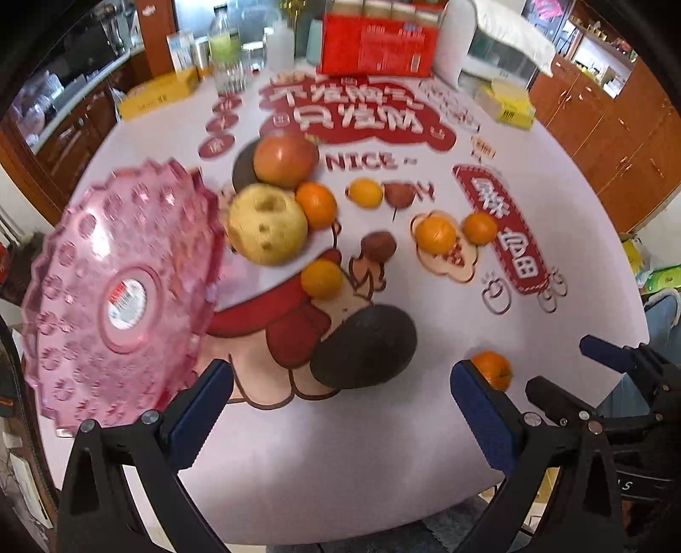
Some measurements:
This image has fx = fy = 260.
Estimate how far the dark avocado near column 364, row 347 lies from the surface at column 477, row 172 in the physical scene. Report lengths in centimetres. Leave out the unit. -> 33.1
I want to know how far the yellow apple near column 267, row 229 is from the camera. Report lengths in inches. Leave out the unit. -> 7.6
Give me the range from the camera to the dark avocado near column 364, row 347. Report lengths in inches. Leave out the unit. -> 6.9
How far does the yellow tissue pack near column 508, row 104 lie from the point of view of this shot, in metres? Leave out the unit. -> 0.392
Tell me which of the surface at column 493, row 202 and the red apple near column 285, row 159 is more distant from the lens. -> surface at column 493, row 202
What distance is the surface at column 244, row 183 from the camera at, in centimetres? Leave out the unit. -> 25.0
